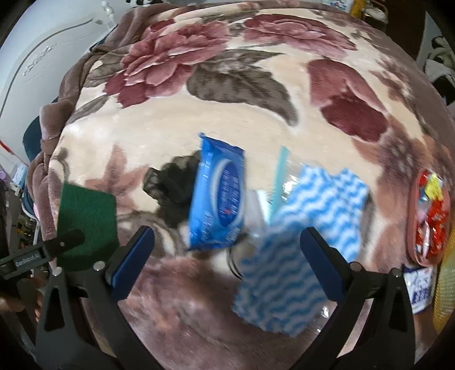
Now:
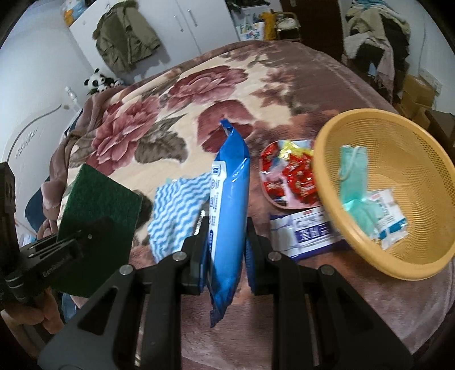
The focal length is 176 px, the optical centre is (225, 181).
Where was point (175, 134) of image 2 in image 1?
[269, 74]
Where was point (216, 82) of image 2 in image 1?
[316, 34]
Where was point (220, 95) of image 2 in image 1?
[327, 52]
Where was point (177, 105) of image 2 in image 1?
[260, 39]
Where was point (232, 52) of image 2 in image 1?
[324, 13]
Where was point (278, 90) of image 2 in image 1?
[399, 86]
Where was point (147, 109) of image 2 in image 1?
[209, 33]
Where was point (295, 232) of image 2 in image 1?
[413, 293]
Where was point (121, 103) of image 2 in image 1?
[172, 21]
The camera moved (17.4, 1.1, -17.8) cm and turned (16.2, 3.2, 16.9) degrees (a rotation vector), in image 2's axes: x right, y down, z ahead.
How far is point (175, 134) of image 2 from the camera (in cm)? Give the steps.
Match in image 1: (269, 74)
Lens distortion: too large to triangulate
Depth by eye ≈ 53.0 cm
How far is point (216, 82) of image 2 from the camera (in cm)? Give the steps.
Match in image 1: (316, 34)
Lens distortion: too large to triangulate
Depth by eye ≈ 67.1 cm
